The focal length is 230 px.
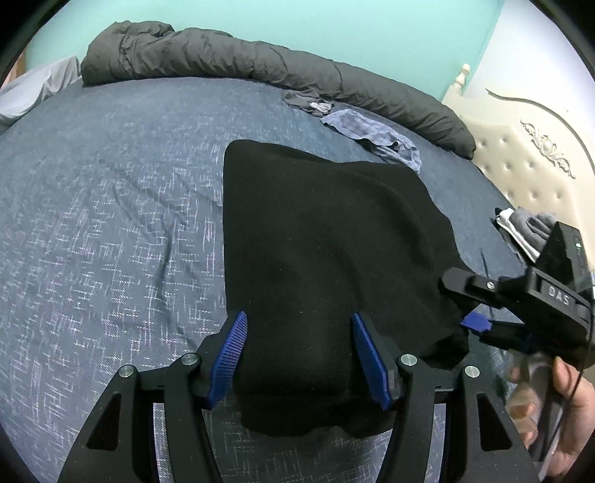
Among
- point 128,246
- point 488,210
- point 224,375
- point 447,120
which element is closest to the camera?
point 224,375

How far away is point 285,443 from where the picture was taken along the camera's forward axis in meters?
0.113

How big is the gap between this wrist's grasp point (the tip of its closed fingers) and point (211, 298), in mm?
73

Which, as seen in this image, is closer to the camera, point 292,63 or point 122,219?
point 122,219

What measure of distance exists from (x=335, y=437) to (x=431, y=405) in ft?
0.356

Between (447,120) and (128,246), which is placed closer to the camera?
(128,246)

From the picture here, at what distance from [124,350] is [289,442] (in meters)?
0.125

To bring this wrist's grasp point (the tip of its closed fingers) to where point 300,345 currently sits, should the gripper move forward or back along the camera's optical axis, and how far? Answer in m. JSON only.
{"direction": "back", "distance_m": 0.023}

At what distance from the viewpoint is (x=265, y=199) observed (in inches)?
6.35

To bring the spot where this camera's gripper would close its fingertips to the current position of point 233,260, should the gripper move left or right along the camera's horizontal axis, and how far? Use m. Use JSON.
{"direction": "left", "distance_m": 0.042}

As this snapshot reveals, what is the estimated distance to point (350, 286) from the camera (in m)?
0.137

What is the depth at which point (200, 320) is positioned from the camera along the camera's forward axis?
0.493 feet

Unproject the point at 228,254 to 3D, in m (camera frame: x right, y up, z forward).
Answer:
(-0.047, 0.000, 0.152)

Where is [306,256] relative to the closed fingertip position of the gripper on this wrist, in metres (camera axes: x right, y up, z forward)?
(0.005, 0.034, 0.009)

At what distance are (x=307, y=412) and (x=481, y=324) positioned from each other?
0.186m

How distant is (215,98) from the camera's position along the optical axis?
0.417 m

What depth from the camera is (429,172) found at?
0.543 m

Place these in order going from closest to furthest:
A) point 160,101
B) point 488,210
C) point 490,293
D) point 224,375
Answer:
point 224,375
point 490,293
point 160,101
point 488,210

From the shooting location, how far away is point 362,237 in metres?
0.157

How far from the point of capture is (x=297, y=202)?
0.527 feet

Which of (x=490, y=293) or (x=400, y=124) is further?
(x=400, y=124)

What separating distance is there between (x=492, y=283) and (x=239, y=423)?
0.642 feet

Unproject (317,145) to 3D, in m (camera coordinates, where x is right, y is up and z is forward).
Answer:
(0.034, 0.200, 0.388)

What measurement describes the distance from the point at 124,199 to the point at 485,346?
1.519 ft

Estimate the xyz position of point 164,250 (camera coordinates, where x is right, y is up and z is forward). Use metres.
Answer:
(-0.111, 0.004, 0.169)

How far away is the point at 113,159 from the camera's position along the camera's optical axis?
0.680 feet

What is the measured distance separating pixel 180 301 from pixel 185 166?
0.169 meters
